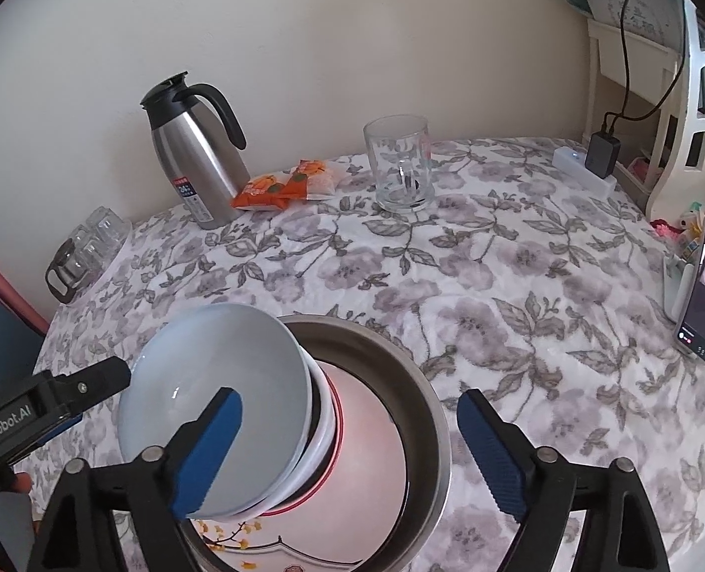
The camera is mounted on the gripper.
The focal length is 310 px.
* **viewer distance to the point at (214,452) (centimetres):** 8.1
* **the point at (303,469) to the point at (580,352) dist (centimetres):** 27.2
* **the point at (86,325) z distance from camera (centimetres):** 44.4
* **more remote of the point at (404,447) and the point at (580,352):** point at (580,352)
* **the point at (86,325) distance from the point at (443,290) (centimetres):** 65.2
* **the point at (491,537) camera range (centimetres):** 16.0
